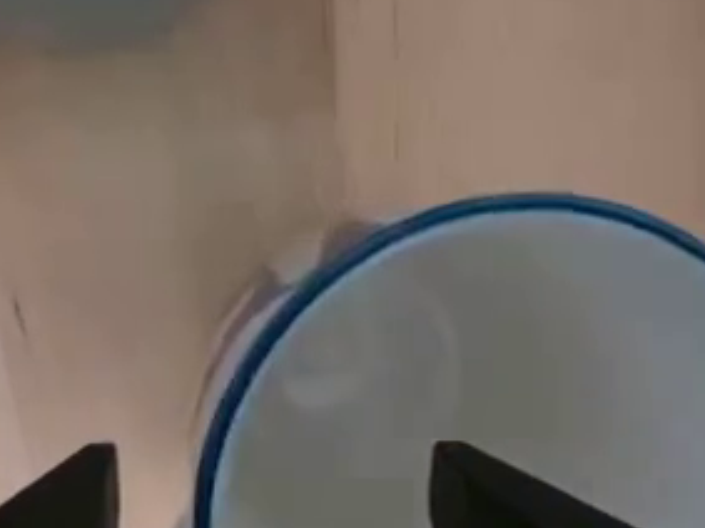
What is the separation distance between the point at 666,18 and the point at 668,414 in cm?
13.7

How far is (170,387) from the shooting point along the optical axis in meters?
0.205

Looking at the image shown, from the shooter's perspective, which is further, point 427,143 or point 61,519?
point 427,143

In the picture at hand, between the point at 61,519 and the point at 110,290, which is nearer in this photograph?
the point at 61,519

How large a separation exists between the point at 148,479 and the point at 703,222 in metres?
0.165

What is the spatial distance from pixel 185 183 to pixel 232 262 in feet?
0.077

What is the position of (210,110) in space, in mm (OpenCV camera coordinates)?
(-36, -38, 203)

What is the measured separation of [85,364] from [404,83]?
109 mm

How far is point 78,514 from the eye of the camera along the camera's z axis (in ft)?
0.251

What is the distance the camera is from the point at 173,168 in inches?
7.95

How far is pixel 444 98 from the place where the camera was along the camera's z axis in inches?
8.58

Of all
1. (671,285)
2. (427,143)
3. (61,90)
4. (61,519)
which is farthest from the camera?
(427,143)

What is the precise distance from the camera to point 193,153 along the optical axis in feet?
0.665

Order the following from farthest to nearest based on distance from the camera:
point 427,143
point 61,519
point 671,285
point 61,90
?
1. point 427,143
2. point 61,90
3. point 671,285
4. point 61,519

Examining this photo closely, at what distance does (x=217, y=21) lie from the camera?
0.664 ft

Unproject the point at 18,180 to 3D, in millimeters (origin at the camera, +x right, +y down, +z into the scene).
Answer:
(-83, -21, 192)

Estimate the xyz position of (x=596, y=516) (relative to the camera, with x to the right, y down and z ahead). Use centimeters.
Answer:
(2.4, 2.6, 8.5)

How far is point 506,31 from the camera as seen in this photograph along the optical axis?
0.724ft

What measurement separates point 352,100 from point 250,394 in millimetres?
121

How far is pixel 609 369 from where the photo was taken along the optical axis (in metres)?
0.132

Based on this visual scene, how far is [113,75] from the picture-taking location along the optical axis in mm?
197

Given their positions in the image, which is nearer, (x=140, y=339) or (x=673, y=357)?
(x=673, y=357)

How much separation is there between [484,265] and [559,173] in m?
0.106
